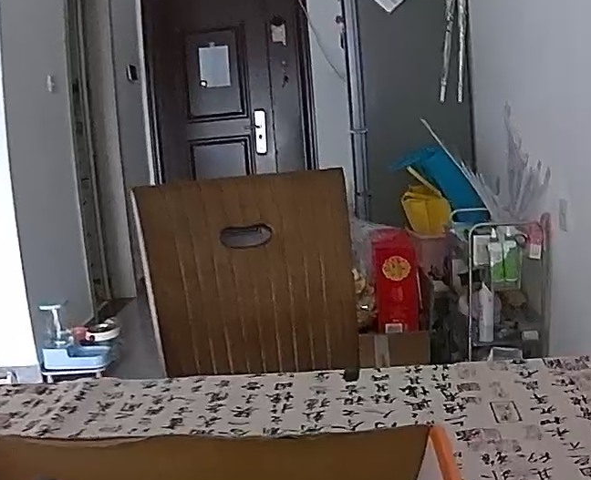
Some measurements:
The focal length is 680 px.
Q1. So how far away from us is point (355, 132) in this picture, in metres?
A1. Approximately 3.111 m.

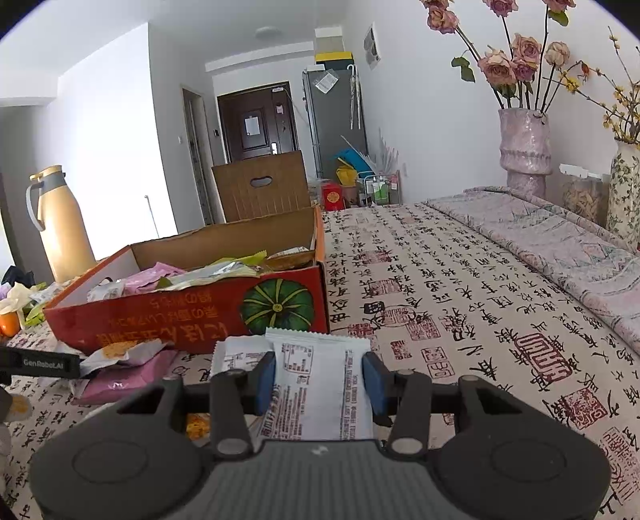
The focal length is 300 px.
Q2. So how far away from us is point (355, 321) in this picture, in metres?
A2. Approximately 0.270 m.

